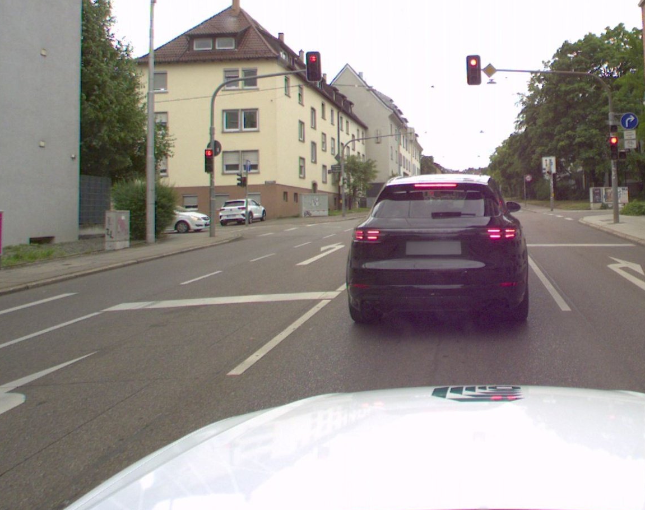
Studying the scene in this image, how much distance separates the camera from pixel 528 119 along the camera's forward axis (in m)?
46.5

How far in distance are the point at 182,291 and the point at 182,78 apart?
34.1m

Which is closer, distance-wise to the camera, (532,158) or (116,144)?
(116,144)

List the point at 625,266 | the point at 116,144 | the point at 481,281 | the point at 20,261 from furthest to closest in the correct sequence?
1. the point at 116,144
2. the point at 20,261
3. the point at 625,266
4. the point at 481,281

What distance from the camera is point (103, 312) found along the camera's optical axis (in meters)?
8.66

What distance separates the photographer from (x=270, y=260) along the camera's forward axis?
13009 mm

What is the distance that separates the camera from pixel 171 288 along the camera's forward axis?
10.2 m

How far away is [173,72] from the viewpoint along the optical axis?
134ft

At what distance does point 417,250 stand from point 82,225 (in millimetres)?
18787

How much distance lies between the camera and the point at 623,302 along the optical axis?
639cm

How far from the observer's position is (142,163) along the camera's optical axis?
2349 cm

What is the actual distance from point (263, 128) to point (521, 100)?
86.0 feet

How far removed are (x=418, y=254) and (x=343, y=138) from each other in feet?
176

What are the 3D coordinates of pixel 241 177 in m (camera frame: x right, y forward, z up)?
(-5.19, 40.02, 5.42)

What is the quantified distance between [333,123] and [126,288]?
44.5 m

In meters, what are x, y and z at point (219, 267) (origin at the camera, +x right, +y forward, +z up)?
(-2.02, 12.83, -0.18)

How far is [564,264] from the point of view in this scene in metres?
9.55

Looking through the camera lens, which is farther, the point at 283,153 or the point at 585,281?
the point at 283,153

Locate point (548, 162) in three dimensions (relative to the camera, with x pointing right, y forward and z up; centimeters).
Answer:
(1686, 3773, 664)

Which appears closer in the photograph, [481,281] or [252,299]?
[481,281]

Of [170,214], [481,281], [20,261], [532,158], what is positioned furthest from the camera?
[532,158]

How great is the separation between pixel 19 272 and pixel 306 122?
3398 centimetres

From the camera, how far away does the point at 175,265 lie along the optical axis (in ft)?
46.0
